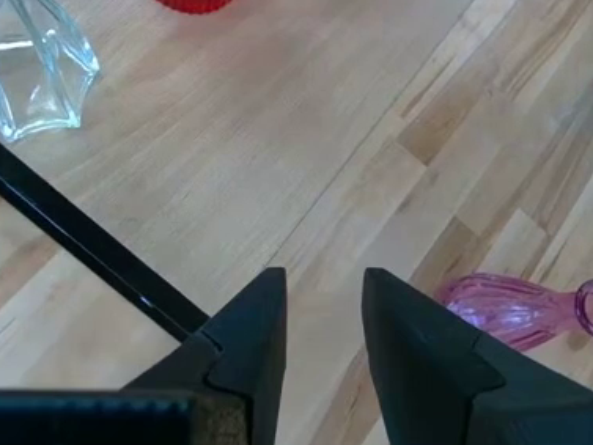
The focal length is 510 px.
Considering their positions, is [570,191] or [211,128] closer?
[211,128]

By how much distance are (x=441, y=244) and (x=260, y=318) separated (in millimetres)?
388

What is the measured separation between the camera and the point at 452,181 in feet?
1.512

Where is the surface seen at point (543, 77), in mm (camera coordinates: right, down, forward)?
(249, -146, 511)

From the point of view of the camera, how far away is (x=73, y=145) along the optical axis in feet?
0.807

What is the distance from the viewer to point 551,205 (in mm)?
480

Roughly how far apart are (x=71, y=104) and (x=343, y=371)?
277 mm

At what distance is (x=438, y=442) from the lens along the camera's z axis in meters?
0.072

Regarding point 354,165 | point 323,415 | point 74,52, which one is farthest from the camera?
point 354,165

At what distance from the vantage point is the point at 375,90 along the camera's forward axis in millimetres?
294

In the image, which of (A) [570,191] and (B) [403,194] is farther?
(A) [570,191]

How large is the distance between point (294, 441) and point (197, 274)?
198 mm

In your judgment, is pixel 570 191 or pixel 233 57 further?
pixel 570 191

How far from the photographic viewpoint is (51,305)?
363 mm

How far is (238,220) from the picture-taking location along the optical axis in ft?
0.847

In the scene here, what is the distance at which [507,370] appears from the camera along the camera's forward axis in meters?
0.066

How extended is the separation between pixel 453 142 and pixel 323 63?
8.78 inches

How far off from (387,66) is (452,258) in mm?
207

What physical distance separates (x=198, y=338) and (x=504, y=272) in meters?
0.429

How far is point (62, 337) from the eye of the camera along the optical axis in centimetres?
36.0

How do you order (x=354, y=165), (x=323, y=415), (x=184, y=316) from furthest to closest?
(x=354, y=165) > (x=323, y=415) > (x=184, y=316)

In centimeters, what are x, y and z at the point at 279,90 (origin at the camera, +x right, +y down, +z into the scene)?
(-1.0, -7.3, 27.9)

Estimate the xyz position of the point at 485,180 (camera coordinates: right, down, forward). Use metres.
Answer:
(0.173, -0.039, 0.469)
